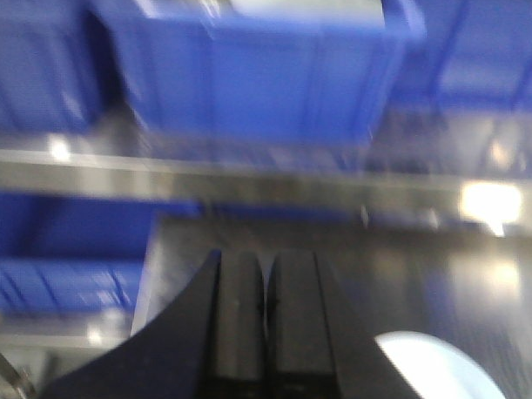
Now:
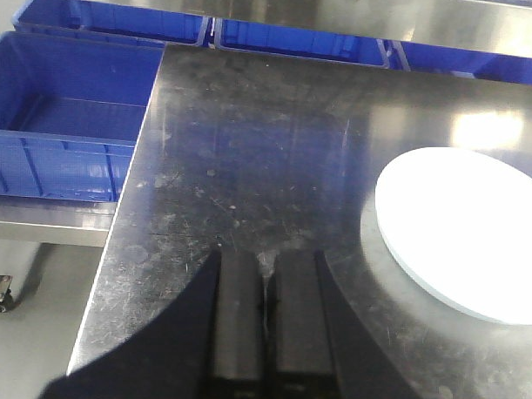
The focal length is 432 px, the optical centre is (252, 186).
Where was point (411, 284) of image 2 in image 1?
out of view
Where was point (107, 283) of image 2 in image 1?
out of view
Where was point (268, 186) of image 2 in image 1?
hidden
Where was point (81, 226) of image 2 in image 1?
[92, 336]
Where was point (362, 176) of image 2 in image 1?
hidden
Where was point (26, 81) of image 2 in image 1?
hidden
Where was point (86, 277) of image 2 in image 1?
hidden
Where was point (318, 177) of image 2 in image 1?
hidden
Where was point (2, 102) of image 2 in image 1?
[16, 212]
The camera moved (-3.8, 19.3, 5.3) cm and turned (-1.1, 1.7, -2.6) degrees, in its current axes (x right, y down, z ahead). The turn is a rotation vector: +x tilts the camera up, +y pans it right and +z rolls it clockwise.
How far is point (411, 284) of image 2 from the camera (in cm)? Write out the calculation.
In image 1: out of view, so can't triangulate
Estimated depth ≈ 33.7 cm
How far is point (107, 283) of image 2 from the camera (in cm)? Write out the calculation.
In image 1: out of view, so can't triangulate
Estimated depth ≈ 30.9 cm
